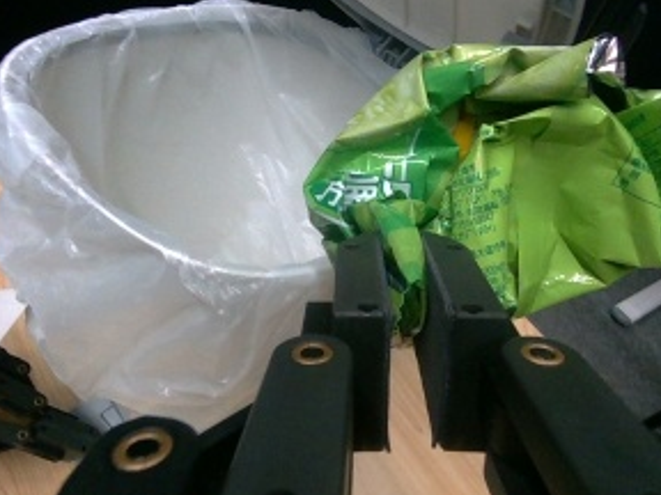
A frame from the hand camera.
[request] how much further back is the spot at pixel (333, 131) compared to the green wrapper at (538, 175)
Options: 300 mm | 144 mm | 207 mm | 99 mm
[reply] 207 mm
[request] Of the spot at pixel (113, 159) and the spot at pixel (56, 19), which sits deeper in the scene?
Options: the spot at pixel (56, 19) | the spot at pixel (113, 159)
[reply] the spot at pixel (56, 19)
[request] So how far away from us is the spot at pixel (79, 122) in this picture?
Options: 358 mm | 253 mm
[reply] 253 mm
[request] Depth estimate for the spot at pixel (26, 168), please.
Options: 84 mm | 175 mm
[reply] 175 mm
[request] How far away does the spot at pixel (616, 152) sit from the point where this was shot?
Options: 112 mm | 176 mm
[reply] 112 mm
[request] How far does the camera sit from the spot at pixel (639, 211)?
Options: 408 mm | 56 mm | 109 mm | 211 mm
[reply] 109 mm
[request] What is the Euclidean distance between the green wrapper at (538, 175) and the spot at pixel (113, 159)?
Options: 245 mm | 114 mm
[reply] 245 mm
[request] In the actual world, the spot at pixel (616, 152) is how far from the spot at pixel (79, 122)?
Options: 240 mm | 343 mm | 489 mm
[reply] 240 mm
